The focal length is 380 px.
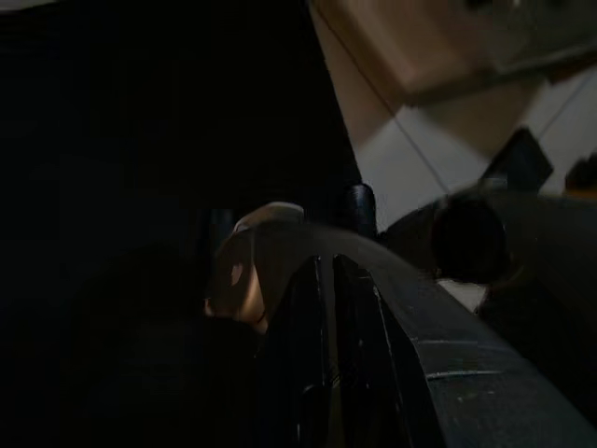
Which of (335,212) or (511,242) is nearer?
(511,242)

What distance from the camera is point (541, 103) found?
0.85 metres

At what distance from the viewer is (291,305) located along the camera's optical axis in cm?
8.7

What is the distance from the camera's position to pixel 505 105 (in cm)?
81.6

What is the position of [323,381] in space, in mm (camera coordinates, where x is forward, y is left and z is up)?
(70, -4, -29)

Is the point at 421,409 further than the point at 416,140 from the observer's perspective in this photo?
No

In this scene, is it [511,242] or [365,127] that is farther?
[365,127]

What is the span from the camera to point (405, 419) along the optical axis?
64 mm

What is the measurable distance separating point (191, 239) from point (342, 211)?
0.840 ft

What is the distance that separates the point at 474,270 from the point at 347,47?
47.2cm

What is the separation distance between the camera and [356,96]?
670 mm

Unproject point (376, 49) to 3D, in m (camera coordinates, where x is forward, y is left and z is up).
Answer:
(0.658, -0.129, 0.301)

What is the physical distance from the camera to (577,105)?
892mm

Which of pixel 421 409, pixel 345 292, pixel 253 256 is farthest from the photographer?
pixel 253 256

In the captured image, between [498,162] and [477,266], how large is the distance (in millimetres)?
586

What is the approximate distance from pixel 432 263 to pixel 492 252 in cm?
10.0

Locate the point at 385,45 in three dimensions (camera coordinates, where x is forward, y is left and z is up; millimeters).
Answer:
(656, -145, 306)

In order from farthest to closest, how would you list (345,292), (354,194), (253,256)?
(354,194) → (253,256) → (345,292)

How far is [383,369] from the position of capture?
0.07 m

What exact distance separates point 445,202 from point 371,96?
1.269ft

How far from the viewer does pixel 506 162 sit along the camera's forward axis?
829 mm

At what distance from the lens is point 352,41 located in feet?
2.12
